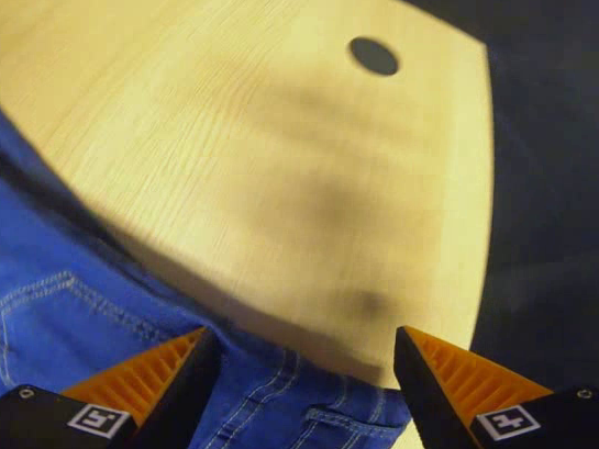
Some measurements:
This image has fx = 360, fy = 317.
(1) How much further from the lens than point (153, 169) is point (362, 212)? A rough figure will do.
Solution: about 0.03m
(2) How much further from the lens than point (142, 161) is point (251, 59)? A rough figure will do.
Solution: about 0.04m
(3) camera to point (229, 91) distance pls
A rough figure will do.
Solution: about 0.24m
(4) What's the depth to point (347, 265)? A rough figure will do.
Solution: about 0.23m
(5) For this image, determine the depth of point (120, 51). A rough figure will do.
Solution: about 0.22m
